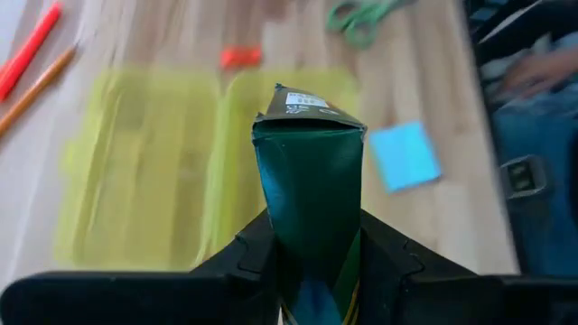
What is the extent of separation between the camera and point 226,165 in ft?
1.082

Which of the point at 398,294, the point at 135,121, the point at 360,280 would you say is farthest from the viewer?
the point at 135,121

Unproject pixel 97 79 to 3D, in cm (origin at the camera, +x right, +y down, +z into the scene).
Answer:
(-22.3, -9.8, 33.3)

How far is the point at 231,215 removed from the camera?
315 mm

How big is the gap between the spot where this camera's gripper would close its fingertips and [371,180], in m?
0.259

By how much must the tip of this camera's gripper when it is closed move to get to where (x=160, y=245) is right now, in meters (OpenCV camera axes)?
(-0.142, 0.062, 0.185)

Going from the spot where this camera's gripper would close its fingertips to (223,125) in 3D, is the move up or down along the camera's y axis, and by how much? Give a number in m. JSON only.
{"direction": "up", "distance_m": 0.065}

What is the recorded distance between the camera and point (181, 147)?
327mm

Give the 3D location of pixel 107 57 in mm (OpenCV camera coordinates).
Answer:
(-217, -128, 343)

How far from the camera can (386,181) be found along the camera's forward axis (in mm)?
356

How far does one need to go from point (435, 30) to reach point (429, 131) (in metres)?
0.175

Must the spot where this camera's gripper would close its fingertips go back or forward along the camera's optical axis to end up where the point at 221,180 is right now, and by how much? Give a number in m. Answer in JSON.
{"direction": "forward", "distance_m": 0.215}

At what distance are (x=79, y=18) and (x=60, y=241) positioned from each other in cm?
26.4

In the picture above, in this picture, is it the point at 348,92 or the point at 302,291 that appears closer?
the point at 302,291

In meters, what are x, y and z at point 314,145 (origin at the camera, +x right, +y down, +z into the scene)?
(0.006, -0.005, 0.069)

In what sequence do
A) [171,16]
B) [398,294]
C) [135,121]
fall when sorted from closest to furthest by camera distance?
[398,294], [135,121], [171,16]

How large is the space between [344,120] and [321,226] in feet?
0.088

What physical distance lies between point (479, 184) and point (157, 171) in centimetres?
39.5

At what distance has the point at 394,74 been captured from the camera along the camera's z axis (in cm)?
40.6

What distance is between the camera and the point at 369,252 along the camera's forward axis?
0.076 metres

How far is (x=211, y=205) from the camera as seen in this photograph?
0.315 metres

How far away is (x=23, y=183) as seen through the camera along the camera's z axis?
0.949 feet

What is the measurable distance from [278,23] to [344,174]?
15.03 inches

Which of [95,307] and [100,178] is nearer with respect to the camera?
[95,307]

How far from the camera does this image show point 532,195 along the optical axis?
34.6 cm

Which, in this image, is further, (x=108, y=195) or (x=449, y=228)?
(x=449, y=228)

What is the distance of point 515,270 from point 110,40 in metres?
0.565
